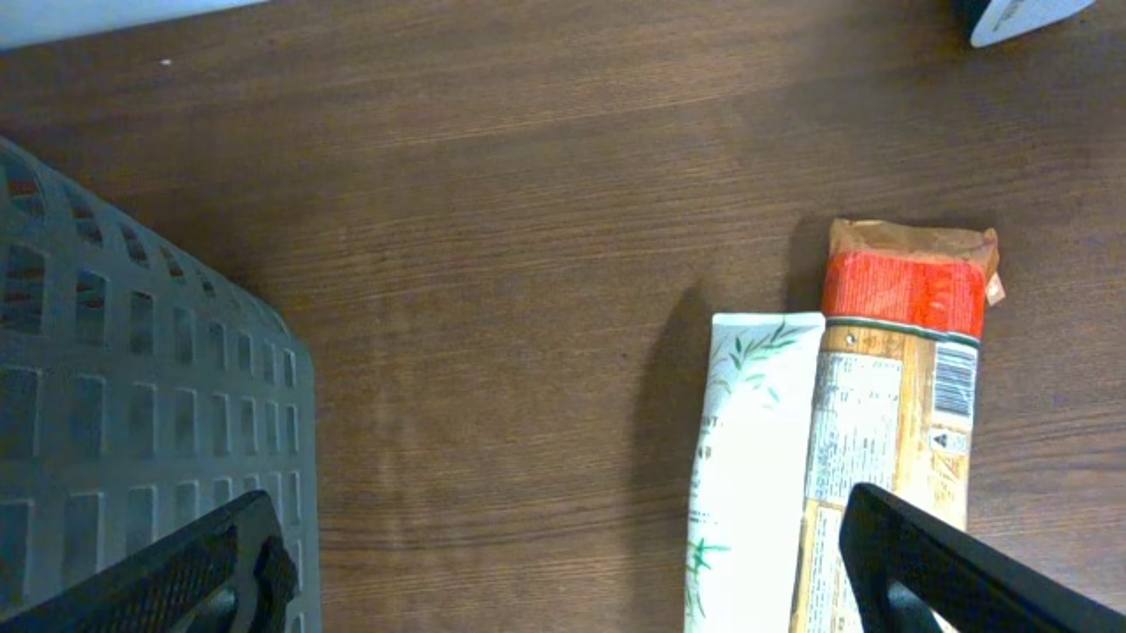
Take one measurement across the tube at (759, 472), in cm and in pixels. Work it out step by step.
True size ≈ 5.7 cm
Edge pixels: (693, 465), (803, 478)
Apparent size = √((803 − 693)² + (478 − 465)²) = 111 px
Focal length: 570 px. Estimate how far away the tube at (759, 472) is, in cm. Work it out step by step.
Depth = focal length × true size / apparent size = 570 × 5.7 / 111 = 29.3 cm
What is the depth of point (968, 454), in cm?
29.5
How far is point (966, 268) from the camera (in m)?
0.315
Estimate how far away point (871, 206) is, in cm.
36.2
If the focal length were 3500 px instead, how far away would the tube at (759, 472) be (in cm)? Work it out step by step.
Depth = focal length × true size / apparent size = 3500 × 5.7 / 111 = 179.7 cm
